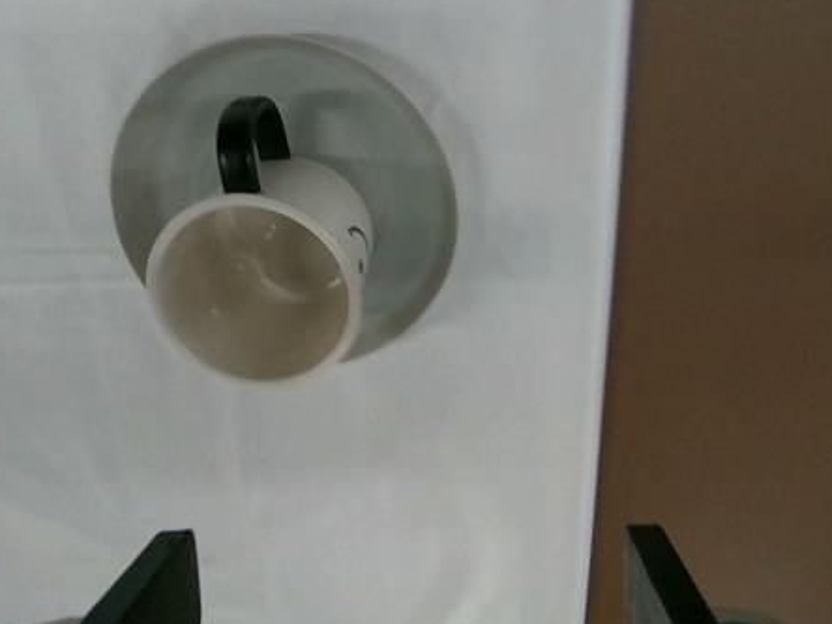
the white mug in-plane TCP correction: 4 inches left, 1 inch up
hand lateral shift for the handle: 3 inches left
the handle above/below tool axis (wrist cam): 4 inches up
the white mug approach depth from the jaw tips: 9 inches
